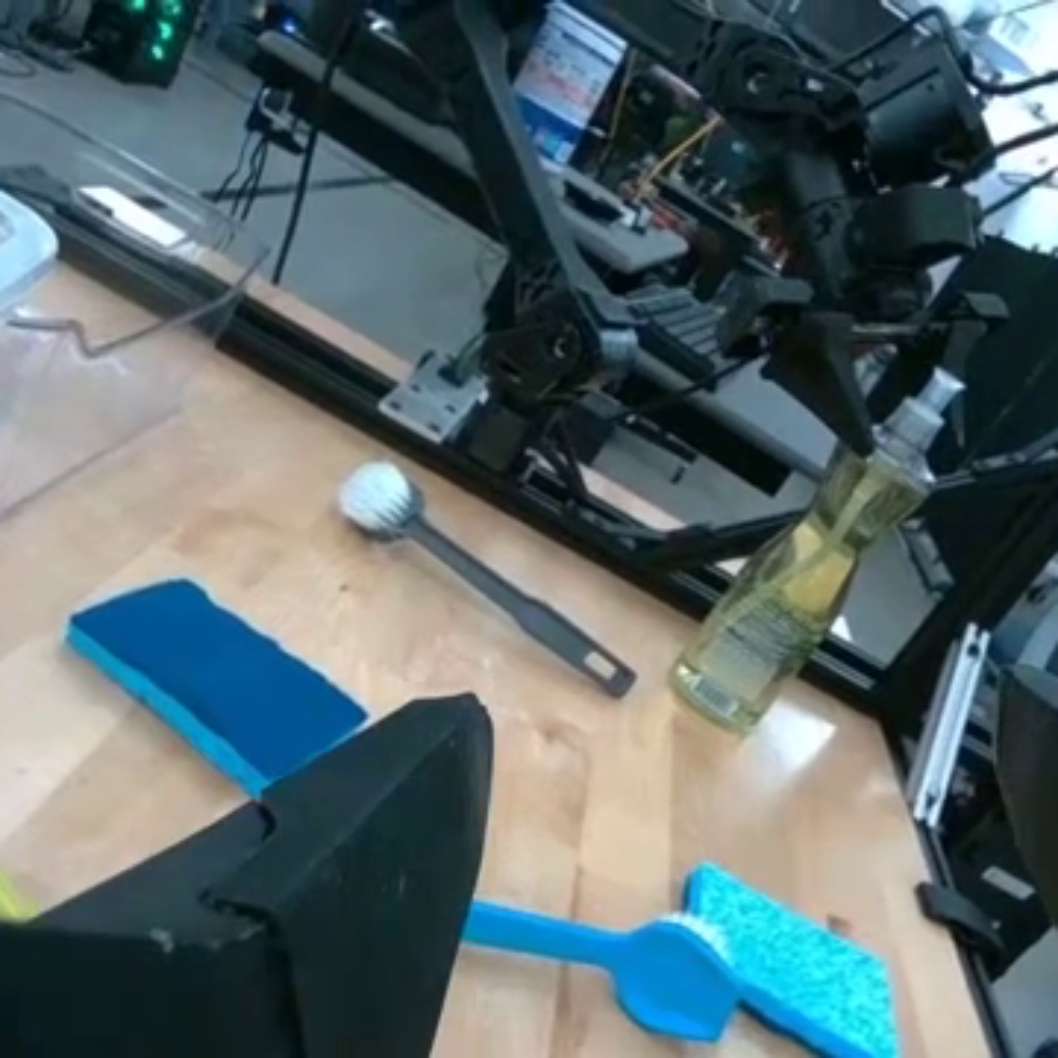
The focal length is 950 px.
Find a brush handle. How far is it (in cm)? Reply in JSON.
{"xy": [556, 633], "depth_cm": 55.1}
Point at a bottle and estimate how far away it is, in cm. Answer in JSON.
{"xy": [771, 618], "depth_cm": 57.9}
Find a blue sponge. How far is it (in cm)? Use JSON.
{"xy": [248, 703], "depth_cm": 37.0}
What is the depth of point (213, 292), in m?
0.679
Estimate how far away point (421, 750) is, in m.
0.085
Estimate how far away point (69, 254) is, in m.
0.624
